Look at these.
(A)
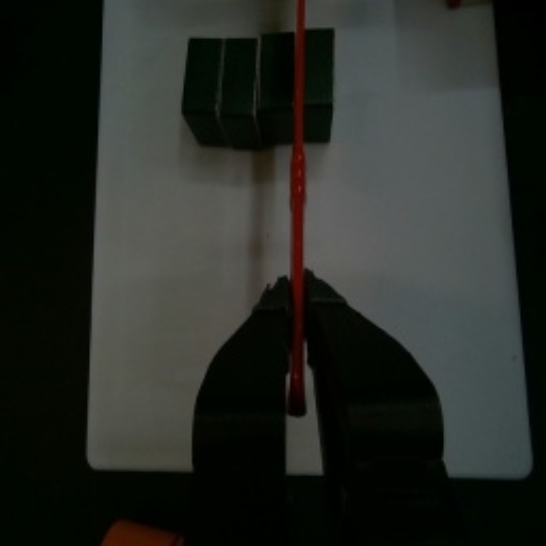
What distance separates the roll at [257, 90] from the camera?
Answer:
18.4cm.
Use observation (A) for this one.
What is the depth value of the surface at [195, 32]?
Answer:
23.1cm.
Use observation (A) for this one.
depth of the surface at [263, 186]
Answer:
21.7cm.
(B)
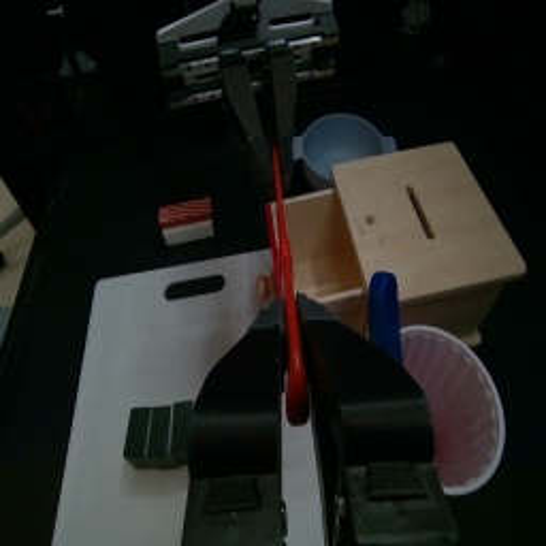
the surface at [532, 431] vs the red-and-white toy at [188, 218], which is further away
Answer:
The red-and-white toy at [188, 218].
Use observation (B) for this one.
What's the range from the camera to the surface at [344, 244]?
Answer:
44.8cm.
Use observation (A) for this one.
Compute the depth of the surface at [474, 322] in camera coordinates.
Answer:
19.8cm.
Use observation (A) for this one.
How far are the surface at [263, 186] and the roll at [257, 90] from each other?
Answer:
4.7cm.
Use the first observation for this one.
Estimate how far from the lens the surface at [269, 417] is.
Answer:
7.2cm.
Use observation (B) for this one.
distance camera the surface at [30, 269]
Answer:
47.3cm.
